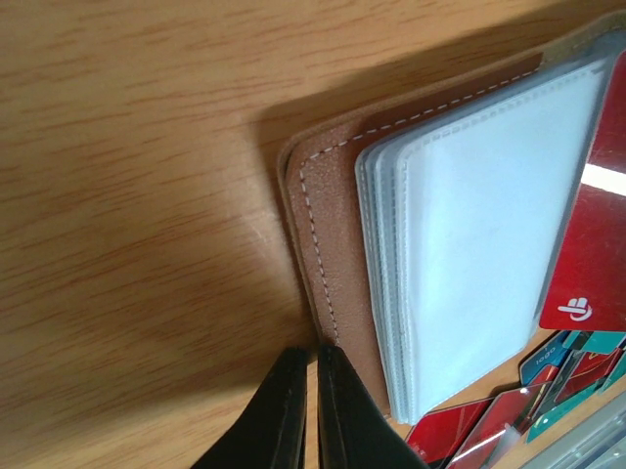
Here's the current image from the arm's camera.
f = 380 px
Q1. Which gripper-frame move puts the fingers right at the card holder @ (318, 158)? Answer in centimeters. Format: JSON Count right and up and forward as positive.
A1. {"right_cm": 0.1, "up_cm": 5.4, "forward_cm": -0.6}

Q2. What distance along the pointing axis separates the jaws from the blue VIP card @ (553, 352)? Answer in centimeters. Format: JSON
A2. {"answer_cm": 6.4}

Q3. How far ahead of the fingertips is the red credit card @ (585, 300), measured along the gripper's pointing direction? Answer in centimeters. Format: JSON
A3. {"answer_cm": 2.9}

Q4. Where does the red credit card @ (585, 300) sit, left or right, with respect to the gripper? Format: JSON
A4. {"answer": "right"}

Q5. Side offset from my fingertips to the blue VIP card @ (553, 352)? Answer in centimeters. Format: JSON Positive means right.
A5. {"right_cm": 11.1}

